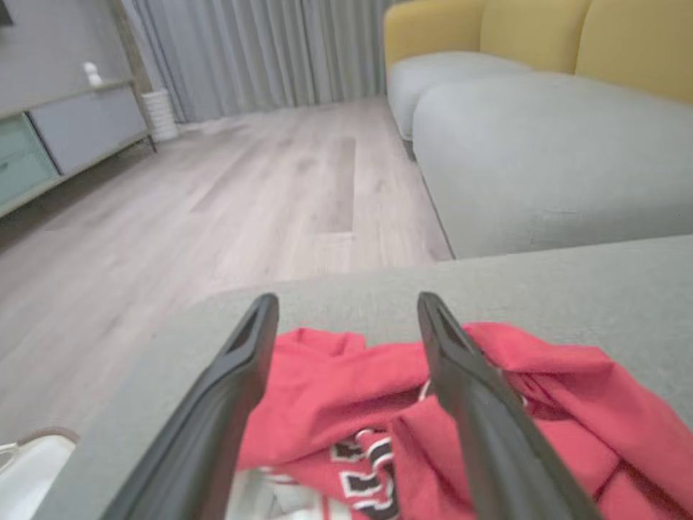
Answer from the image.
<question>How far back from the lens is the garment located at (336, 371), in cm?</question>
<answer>18.5cm.</answer>
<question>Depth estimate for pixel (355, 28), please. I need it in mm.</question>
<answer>2980mm.</answer>
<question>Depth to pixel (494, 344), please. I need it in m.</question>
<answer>0.190m.</answer>
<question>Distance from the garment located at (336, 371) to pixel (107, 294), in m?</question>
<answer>1.129m.</answer>
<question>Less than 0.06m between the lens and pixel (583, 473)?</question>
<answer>No.</answer>
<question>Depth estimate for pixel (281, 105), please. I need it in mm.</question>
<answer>3301mm.</answer>
